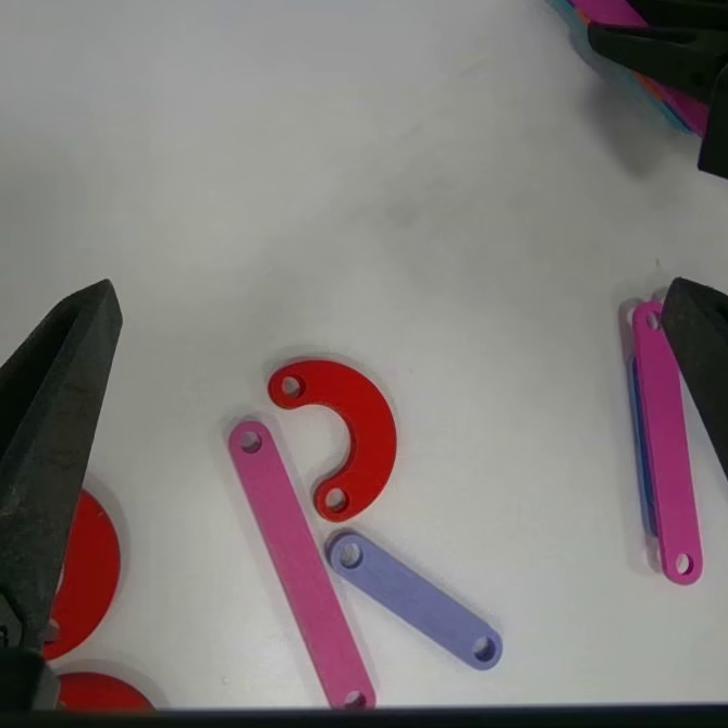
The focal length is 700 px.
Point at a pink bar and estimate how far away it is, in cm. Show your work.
Position in the image: (659, 381)
Edges: (648, 303), (684, 583)
Apparent span = sqrt((684 - 648)^2 + (583 - 303)^2) = 282 px
True span ≈ 13.0 cm
Distance from the camera = focal length * true span / apparent span = 700 * 13.0 / 282 = 32.3 cm
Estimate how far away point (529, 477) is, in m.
0.318
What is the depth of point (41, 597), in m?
0.087
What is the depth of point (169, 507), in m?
0.282
